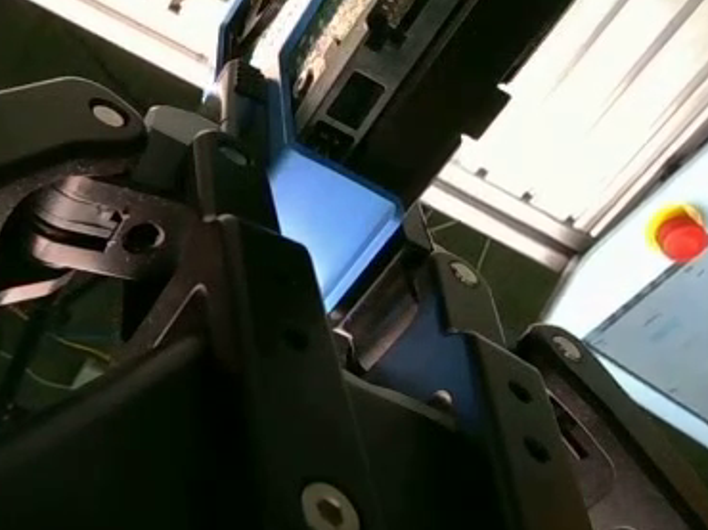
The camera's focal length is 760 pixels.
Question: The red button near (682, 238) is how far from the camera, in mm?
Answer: 484 mm or so.

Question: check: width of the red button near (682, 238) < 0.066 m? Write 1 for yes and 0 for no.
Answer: 1

